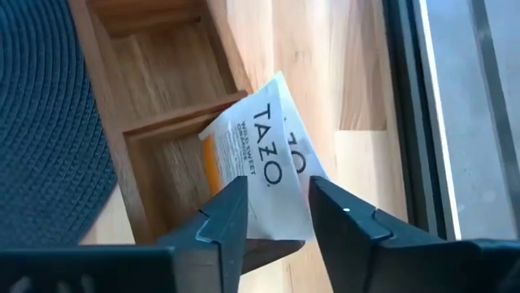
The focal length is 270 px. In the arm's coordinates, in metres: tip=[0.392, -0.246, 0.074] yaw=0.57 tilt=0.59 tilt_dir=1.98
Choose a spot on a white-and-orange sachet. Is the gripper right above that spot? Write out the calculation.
White-and-orange sachet: pixel (259, 166)
Going straight down, the gripper lands at: (283, 191)
Offset right in the image ≈ -0.009 m
Offset up in the image ≈ 0.012 m
Image right, in the arm's axes = (cos(yaw), sin(yaw)) = (cos(0.57), sin(0.57)) = (0.842, 0.540)
Image up, in the arm's axes = (-sin(yaw), cos(yaw)) = (-0.540, 0.842)
Move = offset right × image right + offset up × image up = -0.009 × (0.842, 0.540) + 0.012 × (-0.540, 0.842) = (-0.014, 0.005) m
Goal = tip + move = (0.392, -0.246) + (-0.014, 0.005) = (0.378, -0.241) m
Distance to move = √((-0.014)² + 0.005²) = 0.015 m
Lined up (within 0.02 m)? 0.015 < 0.02, so yes
